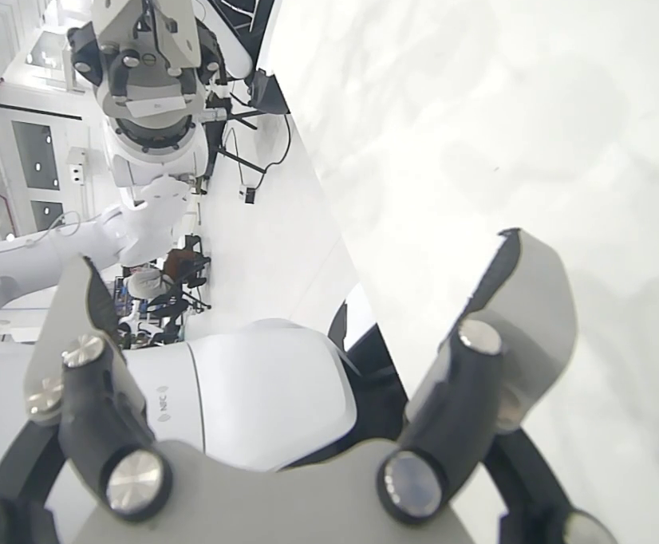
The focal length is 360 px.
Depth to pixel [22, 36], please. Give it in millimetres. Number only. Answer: 3763
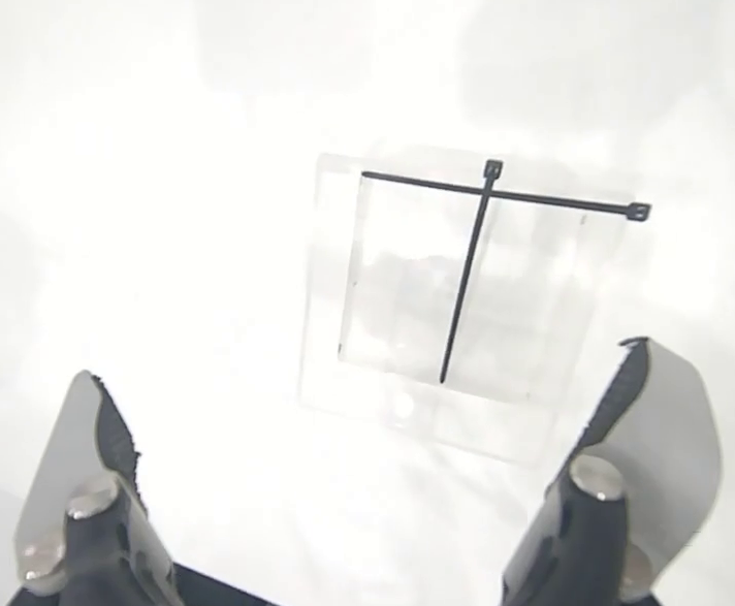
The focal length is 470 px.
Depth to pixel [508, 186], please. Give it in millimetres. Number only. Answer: 174
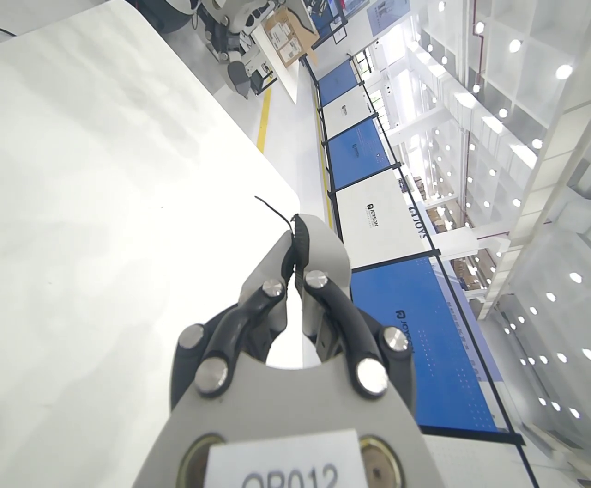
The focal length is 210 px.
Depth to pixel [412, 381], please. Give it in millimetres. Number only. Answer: 62
